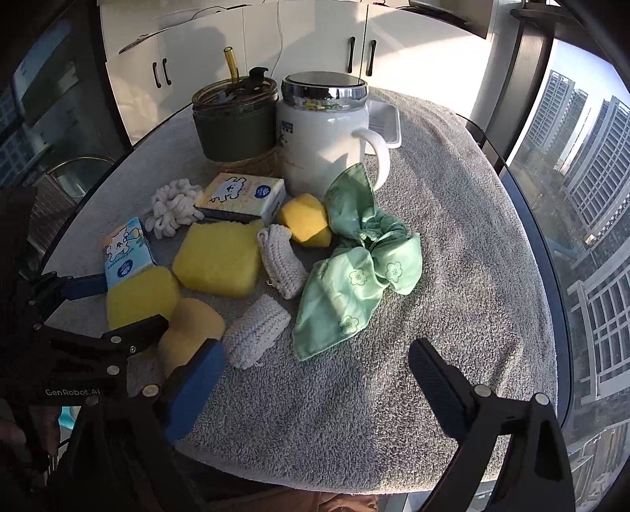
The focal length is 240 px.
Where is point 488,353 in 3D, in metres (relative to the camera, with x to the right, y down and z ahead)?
(0.148, 0.069, 0.160)

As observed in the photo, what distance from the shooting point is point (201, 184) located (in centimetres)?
25.4

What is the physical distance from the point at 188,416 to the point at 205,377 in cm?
2.0

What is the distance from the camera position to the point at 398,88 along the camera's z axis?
0.561 m

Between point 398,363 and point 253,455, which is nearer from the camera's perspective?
point 253,455

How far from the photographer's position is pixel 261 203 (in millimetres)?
197

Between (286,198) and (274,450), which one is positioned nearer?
(274,450)

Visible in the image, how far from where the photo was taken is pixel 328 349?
0.164m

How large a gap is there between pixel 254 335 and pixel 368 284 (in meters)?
0.084

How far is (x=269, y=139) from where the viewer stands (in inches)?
8.27

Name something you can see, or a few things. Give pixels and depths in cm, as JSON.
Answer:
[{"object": "green scarf", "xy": [354, 276], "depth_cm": 16.1}]

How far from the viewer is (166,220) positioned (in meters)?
0.184

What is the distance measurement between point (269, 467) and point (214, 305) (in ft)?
0.419

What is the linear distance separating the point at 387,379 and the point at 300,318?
7.6cm

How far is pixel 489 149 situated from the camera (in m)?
0.445

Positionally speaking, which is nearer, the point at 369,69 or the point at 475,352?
the point at 475,352

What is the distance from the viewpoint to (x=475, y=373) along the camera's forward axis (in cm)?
15.1

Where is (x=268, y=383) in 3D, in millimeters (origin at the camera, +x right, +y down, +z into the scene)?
(-32, 75, 150)
